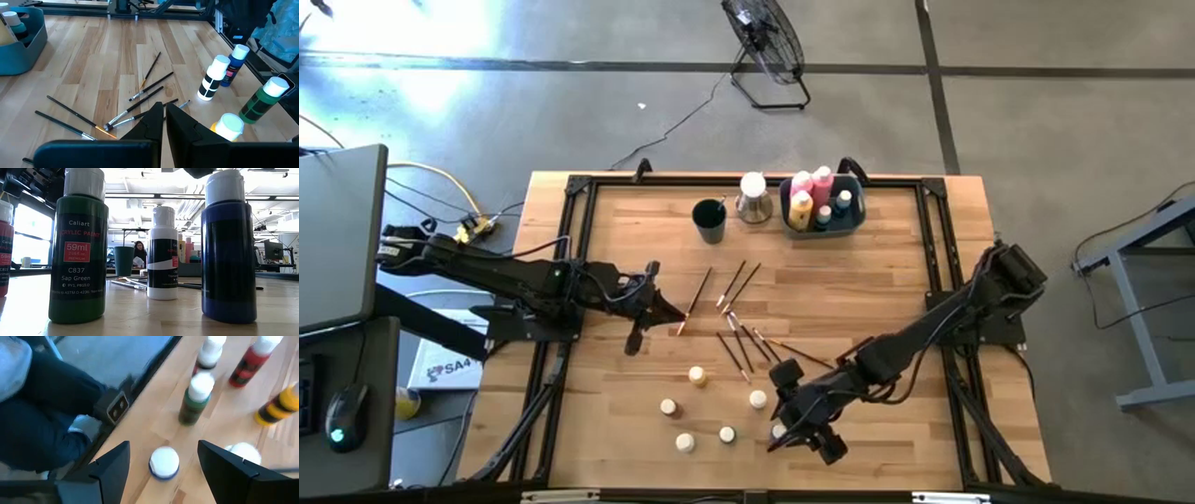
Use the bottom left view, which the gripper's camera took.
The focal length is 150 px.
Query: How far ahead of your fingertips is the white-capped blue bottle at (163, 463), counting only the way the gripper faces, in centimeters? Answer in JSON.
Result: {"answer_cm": 2.2}
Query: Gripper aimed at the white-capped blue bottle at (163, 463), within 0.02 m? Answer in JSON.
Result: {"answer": false}
